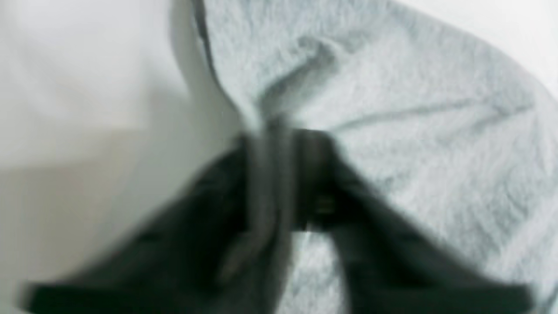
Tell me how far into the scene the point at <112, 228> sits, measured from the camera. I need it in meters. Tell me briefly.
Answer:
From the viewpoint of this photo, the point at <112, 228> is 0.095 m away.
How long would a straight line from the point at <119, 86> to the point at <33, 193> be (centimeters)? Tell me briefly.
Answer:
The point at <119, 86> and the point at <33, 193> are 5.1 cm apart.
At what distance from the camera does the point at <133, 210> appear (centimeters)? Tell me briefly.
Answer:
The z-distance from the camera to the point at <133, 210> is 9.7 cm.
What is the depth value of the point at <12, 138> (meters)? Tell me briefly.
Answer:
From where the picture was taken, the point at <12, 138> is about 0.086 m away.
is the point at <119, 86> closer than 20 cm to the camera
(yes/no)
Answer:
yes
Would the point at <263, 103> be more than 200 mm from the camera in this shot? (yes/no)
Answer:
no
